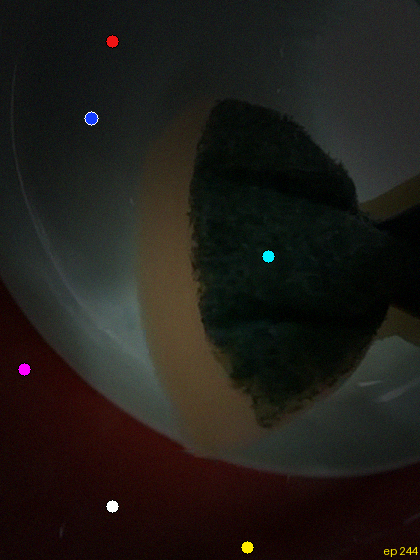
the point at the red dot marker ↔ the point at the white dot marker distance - 0.121 meters
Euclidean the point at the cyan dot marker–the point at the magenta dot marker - 0.075 meters
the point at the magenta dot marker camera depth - 0.121 meters
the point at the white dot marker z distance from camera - 0.123 meters
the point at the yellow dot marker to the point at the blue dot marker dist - 0.120 meters
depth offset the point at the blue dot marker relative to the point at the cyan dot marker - 0.052 meters
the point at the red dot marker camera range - 0.131 meters
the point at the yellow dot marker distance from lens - 0.130 meters
